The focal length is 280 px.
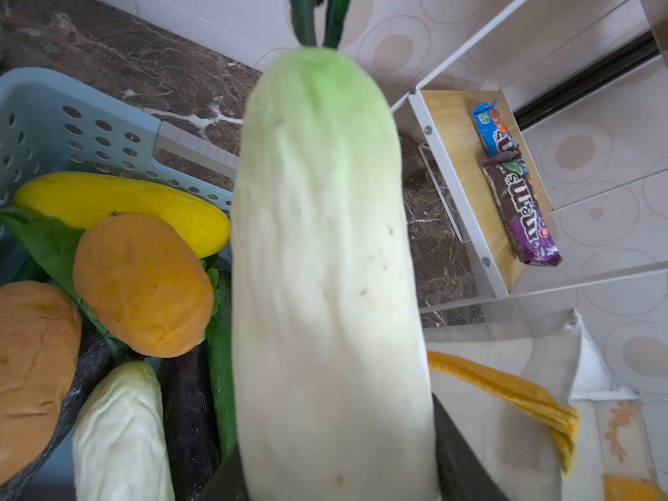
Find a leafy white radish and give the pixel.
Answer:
(323, 260)

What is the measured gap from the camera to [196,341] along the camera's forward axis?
0.18 metres

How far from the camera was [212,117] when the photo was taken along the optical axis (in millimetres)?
308

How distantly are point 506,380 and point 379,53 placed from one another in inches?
15.91

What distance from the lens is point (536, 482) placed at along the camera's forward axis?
13.1 centimetres

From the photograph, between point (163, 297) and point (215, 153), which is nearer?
point (163, 297)

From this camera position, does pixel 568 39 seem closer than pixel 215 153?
No

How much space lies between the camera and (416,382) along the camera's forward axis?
0.06 m

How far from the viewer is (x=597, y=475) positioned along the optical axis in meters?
0.21

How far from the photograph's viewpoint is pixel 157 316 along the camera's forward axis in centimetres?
15.9

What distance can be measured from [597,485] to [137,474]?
0.32m

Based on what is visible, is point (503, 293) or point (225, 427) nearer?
point (225, 427)

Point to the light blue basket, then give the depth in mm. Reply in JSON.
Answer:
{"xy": [37, 121], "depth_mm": 174}

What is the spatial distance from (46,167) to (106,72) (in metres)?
0.11

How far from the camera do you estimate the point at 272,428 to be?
0.200ft

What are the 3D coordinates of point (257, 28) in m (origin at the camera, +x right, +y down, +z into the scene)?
(-0.089, -0.246, 0.337)

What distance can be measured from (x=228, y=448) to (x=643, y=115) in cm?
69.5

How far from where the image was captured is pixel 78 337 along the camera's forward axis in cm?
16.2

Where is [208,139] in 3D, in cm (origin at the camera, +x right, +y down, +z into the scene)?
(-12.9, -10.8, 29.9)
